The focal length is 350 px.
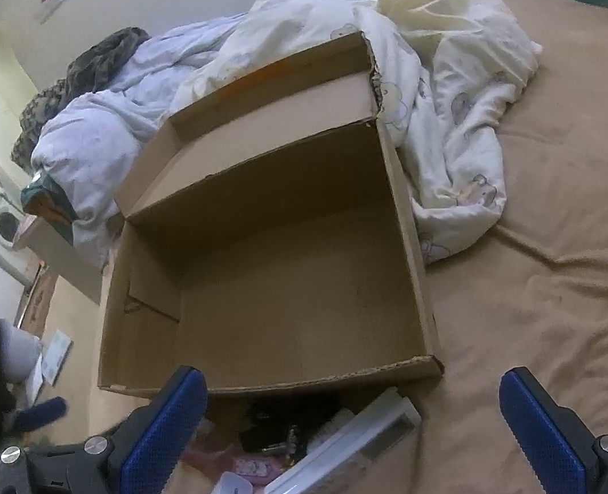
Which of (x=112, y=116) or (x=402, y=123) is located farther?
(x=112, y=116)

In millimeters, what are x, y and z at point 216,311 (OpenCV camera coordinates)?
(-95, 68, 368)

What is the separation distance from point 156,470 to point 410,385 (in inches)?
8.33

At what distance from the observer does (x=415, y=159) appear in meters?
0.332

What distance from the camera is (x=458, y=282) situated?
10.96 inches

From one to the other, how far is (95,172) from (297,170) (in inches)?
18.19

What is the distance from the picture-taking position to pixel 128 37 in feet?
2.767

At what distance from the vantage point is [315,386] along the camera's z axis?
19.5 centimetres

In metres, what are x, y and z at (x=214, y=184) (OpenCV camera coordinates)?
(-0.083, -0.057, 0.311)

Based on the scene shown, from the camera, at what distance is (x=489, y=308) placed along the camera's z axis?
25.1 centimetres

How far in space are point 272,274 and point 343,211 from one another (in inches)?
3.79

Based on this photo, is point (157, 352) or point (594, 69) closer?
point (157, 352)

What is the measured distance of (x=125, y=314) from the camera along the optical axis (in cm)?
31.7

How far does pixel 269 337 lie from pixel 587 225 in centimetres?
31.6

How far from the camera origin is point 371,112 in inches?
10.18

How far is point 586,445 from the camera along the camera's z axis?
0.051m

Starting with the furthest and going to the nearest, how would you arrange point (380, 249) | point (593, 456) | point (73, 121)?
1. point (73, 121)
2. point (380, 249)
3. point (593, 456)

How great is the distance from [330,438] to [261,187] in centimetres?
21.7

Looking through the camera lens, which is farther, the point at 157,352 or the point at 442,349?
the point at 157,352

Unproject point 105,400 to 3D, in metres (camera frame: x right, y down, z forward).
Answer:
(-0.270, 0.191, 0.378)

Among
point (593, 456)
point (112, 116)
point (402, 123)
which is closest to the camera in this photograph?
point (593, 456)

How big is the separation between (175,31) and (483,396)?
3.789ft

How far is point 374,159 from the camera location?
0.939ft
